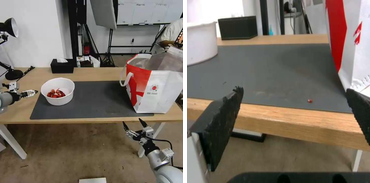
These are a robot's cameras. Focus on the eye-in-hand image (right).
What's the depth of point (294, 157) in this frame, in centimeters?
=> About 108.3cm from the camera.
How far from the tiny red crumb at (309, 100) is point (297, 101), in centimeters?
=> Best guess: 2.5cm.
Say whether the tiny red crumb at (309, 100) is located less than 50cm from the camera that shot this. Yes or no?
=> yes
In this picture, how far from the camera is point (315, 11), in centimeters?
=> That's 272.2cm.
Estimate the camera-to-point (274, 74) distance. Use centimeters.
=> I'd say 34.1cm.
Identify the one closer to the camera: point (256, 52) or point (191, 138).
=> Point (191, 138) is nearer the lens.
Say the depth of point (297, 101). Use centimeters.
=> 24.4cm from the camera.
